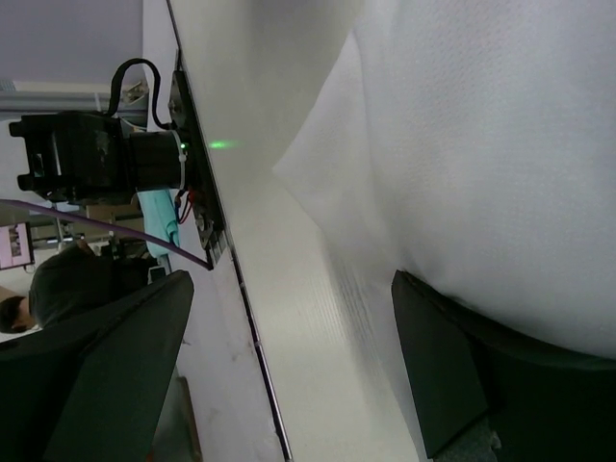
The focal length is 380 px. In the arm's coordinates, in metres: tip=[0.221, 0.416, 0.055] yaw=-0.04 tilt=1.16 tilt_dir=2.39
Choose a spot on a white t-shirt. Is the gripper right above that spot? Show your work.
White t-shirt: at (481, 143)
Spot straight below the gripper: (362, 265)
Error right in the picture ≈ 0.051 m
Error up in the picture ≈ 0.053 m
Picture right, in the arm's axes = (cos(yaw), sin(yaw)) = (cos(-0.04), sin(-0.04)) = (0.999, -0.040)
Picture up, in the arm's axes = (-sin(yaw), cos(yaw)) = (0.040, 0.999)
Move = error right × picture right + error up × picture up = 0.051 × (0.999, -0.040) + 0.053 × (0.040, 0.999) = (0.053, 0.051) m
Goal = tip + move = (0.221, 0.416) + (0.053, 0.051) = (0.274, 0.467) m
Length of the move = √(0.053² + 0.051²) = 0.074 m
Lined up (within 0.02 m)? 0.074 ≥ 0.02, so no
